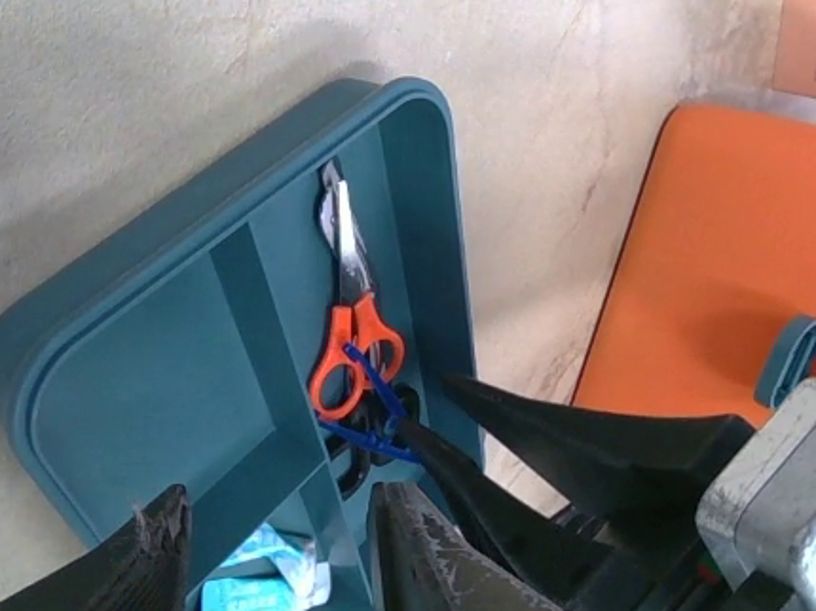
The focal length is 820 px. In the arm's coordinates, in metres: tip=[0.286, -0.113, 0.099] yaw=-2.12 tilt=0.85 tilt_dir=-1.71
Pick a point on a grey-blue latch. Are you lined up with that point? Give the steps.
Grey-blue latch: pixel (790, 355)
Where the gripper would land if lowered straight down: (41, 332)
Error right in the image ≈ 0.298 m
Error up in the image ≈ -0.086 m
Image right, in the arm's axes = (cos(yaw), sin(yaw)) = (cos(-2.12), sin(-2.12)) = (-0.522, -0.853)
Image up, in the arm's axes = (-sin(yaw), cos(yaw)) = (0.853, -0.522)
Move = error right × image right + error up × image up = 0.298 × (-0.522, -0.853) + (-0.086) × (0.853, -0.522) = (-0.229, -0.209) m
Target = tip + move = (0.286, -0.113) + (-0.229, -0.209) = (0.057, -0.322) m
Distance to move = √((-0.229)² + (-0.209)²) = 0.310 m
Lined up (within 0.02 m)? 0.310 ≥ 0.02, so no
